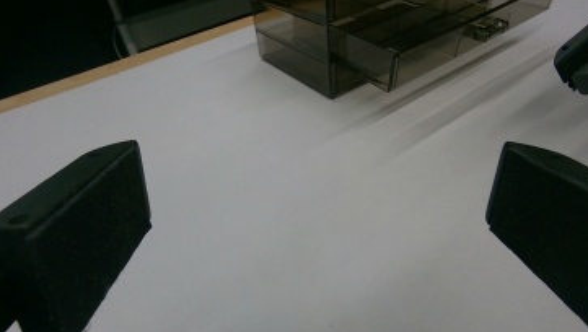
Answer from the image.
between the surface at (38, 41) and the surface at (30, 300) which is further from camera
surface at (38, 41)
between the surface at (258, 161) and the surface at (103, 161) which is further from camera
surface at (258, 161)
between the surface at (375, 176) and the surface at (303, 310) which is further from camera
surface at (375, 176)
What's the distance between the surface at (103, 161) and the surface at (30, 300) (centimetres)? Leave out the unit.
3.1
